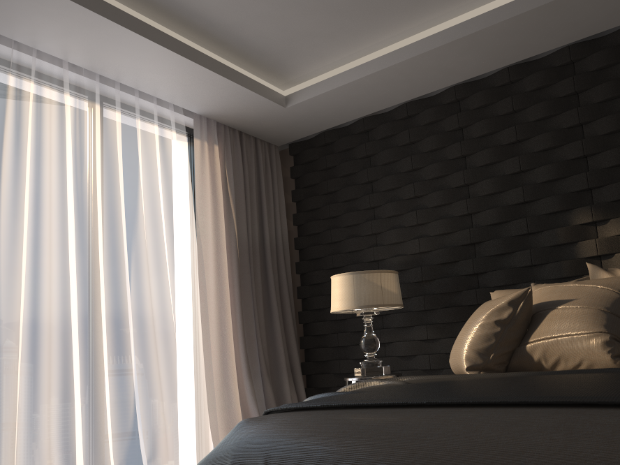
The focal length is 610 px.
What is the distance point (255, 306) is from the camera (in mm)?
4598

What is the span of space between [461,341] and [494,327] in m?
0.18

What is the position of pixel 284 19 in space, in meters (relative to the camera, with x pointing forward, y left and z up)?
(3.60, 0.14, 1.23)

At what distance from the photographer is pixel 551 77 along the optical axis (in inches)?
144

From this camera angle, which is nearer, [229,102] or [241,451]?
[241,451]

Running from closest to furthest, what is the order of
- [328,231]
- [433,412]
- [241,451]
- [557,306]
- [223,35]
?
[433,412]
[241,451]
[557,306]
[223,35]
[328,231]

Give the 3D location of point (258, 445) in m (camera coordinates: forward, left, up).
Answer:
(2.05, 0.17, -0.70)

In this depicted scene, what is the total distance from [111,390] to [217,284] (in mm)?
1039

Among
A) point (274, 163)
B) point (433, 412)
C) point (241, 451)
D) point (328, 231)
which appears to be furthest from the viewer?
point (274, 163)

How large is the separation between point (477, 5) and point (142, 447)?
3199 mm

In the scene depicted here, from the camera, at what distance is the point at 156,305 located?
13.1ft

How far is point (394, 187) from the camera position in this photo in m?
4.39

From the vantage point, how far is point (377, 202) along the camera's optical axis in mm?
4498

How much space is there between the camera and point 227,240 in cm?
452

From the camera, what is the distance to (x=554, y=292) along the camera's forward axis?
8.71 ft

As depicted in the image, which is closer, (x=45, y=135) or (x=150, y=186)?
(x=45, y=135)

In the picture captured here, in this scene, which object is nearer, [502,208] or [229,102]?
[502,208]

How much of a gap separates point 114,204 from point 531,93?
2.64m

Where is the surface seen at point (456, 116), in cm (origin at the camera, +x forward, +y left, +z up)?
(409, -99, 79)

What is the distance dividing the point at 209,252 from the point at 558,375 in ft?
9.15

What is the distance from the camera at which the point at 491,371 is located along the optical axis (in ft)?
8.49

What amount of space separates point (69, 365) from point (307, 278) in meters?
2.01

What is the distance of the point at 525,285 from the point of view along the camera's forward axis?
12.0 ft
